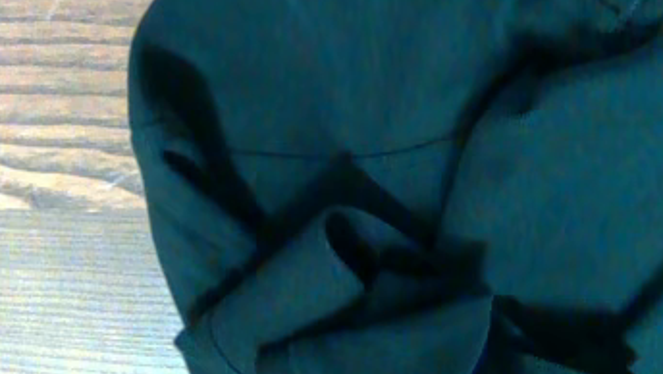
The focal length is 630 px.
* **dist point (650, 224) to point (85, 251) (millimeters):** 225
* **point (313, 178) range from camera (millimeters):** 237
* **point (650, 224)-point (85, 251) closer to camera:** point (650, 224)
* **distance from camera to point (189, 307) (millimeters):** 241
